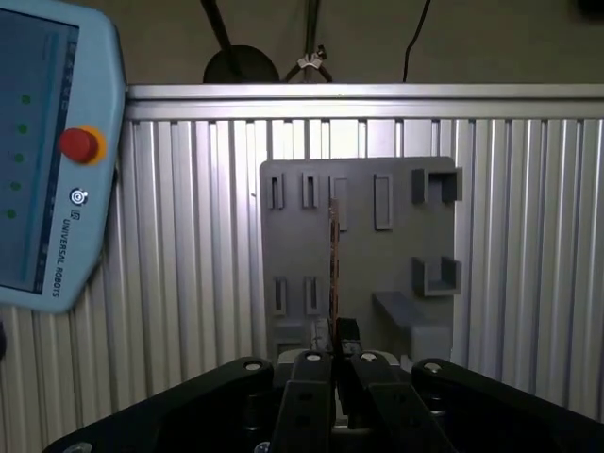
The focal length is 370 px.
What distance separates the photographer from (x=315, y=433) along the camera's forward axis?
0.08 meters

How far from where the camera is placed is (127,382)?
1.353 ft

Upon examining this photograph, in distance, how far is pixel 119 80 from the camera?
0.34m

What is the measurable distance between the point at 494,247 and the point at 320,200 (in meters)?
0.20

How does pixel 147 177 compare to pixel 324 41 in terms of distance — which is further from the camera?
pixel 324 41

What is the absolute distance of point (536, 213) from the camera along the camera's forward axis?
407 millimetres

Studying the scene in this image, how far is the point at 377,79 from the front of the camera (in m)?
1.15

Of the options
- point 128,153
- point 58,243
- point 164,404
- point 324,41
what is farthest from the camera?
point 324,41

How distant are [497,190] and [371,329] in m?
0.21

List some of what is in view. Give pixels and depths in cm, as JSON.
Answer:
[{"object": "blue-edged teach pendant", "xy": [47, 159], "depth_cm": 35.5}, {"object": "grey holder tray", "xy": [397, 260], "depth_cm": 40.1}]

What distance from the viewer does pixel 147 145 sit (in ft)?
1.28

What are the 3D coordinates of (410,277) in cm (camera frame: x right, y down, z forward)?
(11.6, 5.1, 40.2)

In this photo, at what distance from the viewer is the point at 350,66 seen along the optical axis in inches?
45.01

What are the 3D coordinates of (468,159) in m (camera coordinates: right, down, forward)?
(0.179, -0.077, 0.401)

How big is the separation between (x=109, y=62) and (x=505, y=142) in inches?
16.00

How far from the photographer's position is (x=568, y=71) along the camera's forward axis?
1173 millimetres

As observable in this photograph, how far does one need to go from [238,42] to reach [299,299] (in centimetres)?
99.9
